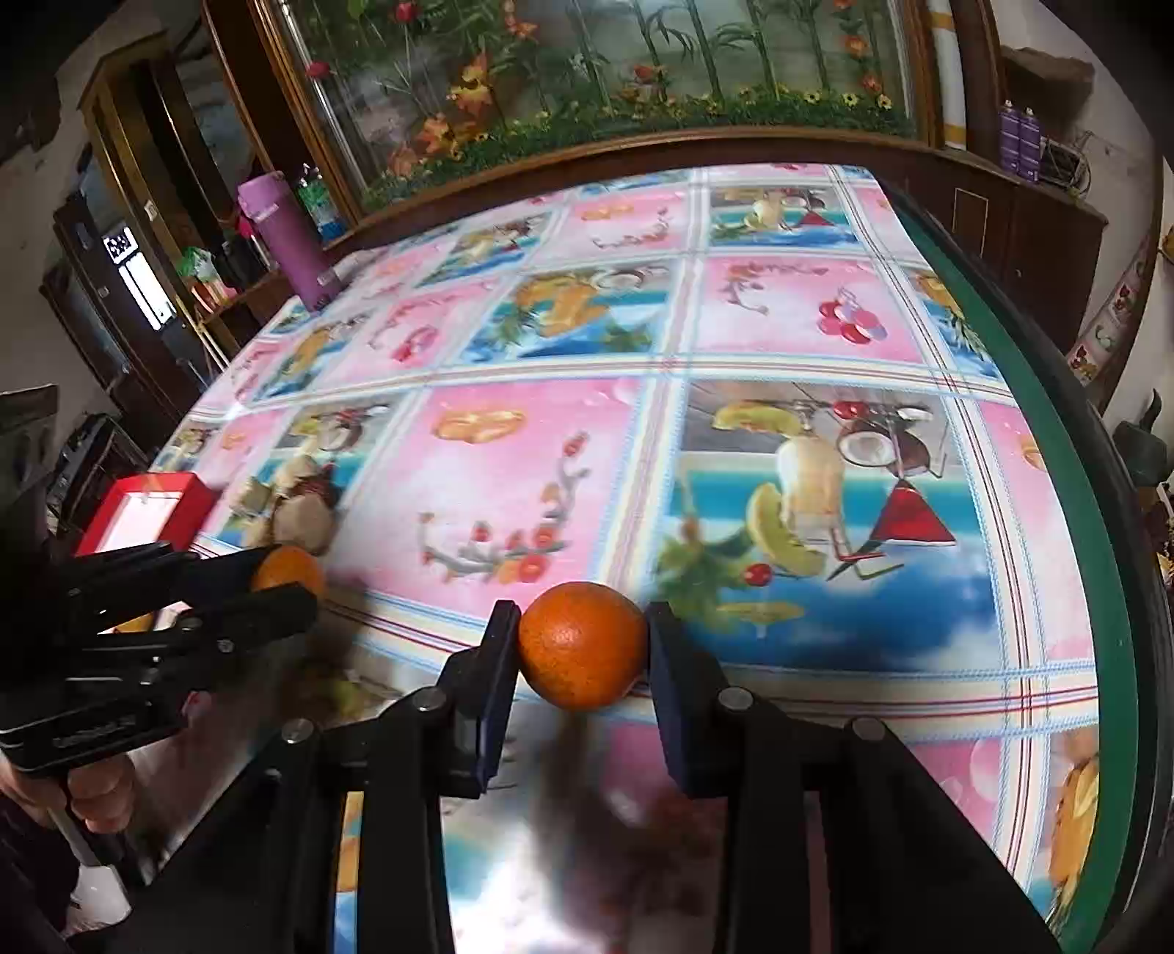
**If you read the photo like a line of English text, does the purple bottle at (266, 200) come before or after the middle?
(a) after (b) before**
b

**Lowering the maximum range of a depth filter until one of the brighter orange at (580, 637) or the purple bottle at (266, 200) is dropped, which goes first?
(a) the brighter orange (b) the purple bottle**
b

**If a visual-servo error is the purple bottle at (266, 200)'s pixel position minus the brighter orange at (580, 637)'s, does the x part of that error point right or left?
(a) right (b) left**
b

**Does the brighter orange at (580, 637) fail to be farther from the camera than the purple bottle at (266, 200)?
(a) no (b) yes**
b

